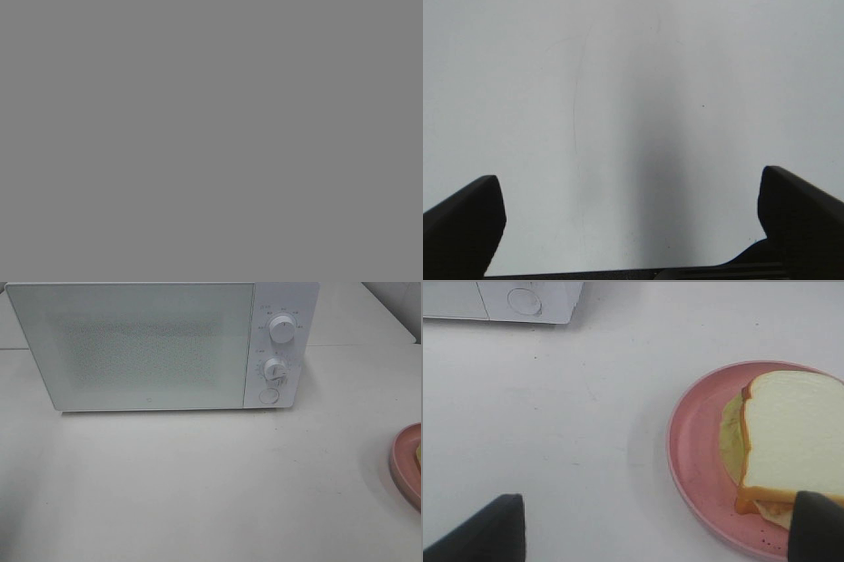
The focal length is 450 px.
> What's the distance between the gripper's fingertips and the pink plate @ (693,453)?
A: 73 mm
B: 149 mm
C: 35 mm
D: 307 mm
D: 307 mm
